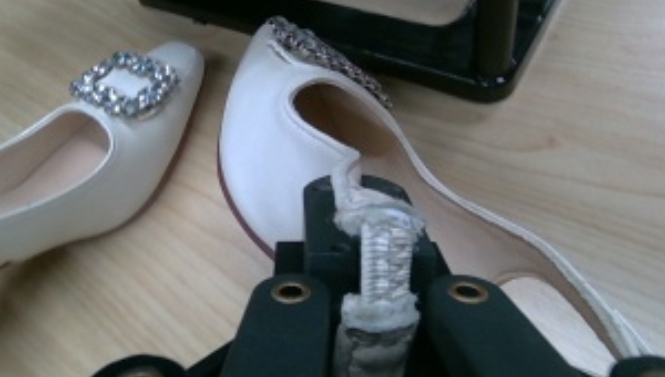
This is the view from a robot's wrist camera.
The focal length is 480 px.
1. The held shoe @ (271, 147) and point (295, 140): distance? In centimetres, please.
~1.1 cm
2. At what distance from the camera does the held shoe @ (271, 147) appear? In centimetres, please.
~14.2 cm
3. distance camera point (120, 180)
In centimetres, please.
~22.7 cm
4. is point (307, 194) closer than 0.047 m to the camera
no
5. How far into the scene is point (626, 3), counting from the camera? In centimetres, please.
~24.1 cm
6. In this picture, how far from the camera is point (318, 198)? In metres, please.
~0.098 m
